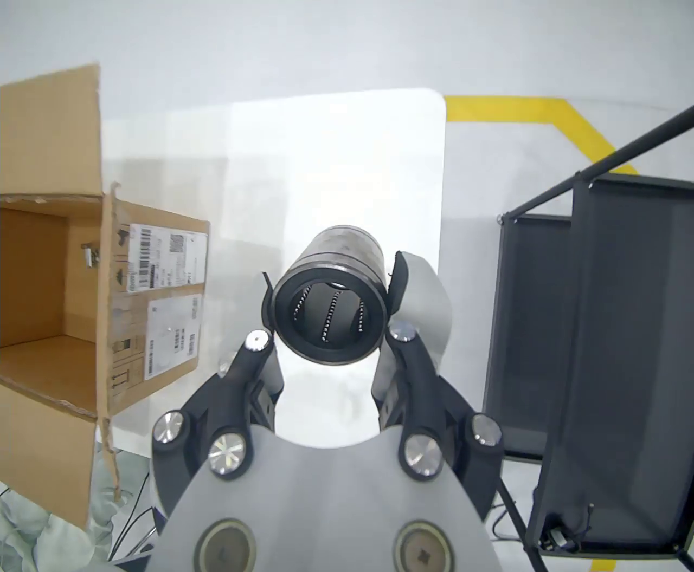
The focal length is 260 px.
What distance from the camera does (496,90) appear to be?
0.901 meters

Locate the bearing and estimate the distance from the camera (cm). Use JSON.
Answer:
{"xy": [341, 255], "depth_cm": 10.6}

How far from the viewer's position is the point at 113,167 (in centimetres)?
44.9

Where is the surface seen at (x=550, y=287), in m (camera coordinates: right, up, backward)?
(0.696, -0.040, -0.791)

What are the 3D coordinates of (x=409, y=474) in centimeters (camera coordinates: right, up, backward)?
(1.6, -4.4, -5.4)

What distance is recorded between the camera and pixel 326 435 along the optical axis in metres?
0.371

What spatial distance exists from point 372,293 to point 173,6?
1924 millimetres

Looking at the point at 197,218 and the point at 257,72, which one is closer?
the point at 197,218

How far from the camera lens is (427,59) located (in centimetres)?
95.2

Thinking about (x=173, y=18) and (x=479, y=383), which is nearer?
(x=479, y=383)

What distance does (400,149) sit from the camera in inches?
13.49

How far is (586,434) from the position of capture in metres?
0.458

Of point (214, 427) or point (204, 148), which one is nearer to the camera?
point (214, 427)

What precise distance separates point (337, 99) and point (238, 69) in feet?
3.458

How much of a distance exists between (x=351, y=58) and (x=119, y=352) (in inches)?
48.89

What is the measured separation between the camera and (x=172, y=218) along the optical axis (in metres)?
0.322

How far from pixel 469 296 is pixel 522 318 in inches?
7.04

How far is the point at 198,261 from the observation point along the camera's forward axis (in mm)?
382
